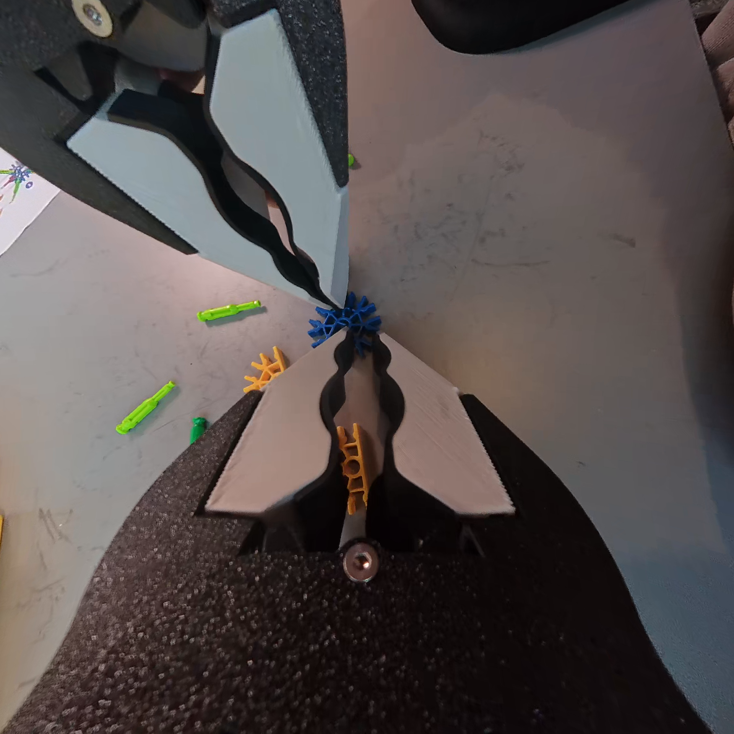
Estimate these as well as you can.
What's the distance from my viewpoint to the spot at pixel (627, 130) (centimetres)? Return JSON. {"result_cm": 16.2}
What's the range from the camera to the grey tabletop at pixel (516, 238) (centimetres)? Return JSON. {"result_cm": 15.8}
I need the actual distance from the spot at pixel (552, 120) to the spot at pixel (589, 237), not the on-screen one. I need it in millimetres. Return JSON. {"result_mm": 78}
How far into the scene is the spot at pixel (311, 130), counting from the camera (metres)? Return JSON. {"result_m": 0.084}
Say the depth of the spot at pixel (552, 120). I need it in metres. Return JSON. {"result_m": 0.172}
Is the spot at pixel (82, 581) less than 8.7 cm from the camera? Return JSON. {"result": false}
